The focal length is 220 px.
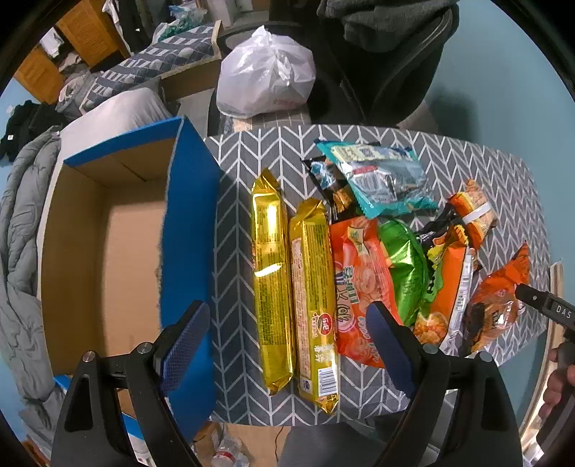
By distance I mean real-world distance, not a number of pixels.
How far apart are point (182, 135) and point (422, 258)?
22.8cm

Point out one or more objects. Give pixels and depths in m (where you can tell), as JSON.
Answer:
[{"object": "orange shrimp-chip bag", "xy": [359, 284], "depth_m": 0.164}, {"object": "orange noodle pack", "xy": [500, 302]}, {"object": "open blue cardboard box", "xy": [191, 223], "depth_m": 0.173}, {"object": "green bag", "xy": [406, 262], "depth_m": 0.169}, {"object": "dark office chair", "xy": [388, 61]}, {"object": "teal bag", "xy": [381, 176], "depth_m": 0.204}]

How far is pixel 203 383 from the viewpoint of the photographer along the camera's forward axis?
17.3cm

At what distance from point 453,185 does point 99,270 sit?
0.543 metres

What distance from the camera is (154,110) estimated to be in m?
0.755

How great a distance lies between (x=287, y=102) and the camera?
45.9 centimetres

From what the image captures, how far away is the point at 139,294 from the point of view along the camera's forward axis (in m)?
0.233

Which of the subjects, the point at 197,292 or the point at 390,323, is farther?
the point at 197,292

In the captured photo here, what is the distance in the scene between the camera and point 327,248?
183 mm

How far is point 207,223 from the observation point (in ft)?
0.702

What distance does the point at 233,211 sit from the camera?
0.804ft

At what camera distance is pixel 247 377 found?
20.4cm

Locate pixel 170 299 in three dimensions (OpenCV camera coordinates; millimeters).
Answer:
(-77, 38, 130)

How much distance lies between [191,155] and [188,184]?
0.026m

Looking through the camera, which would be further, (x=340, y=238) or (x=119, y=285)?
(x=119, y=285)

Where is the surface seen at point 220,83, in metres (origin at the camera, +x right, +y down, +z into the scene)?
(-0.162, -0.395, 0.430)

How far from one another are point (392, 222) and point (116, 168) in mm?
340

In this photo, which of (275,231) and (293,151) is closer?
(275,231)
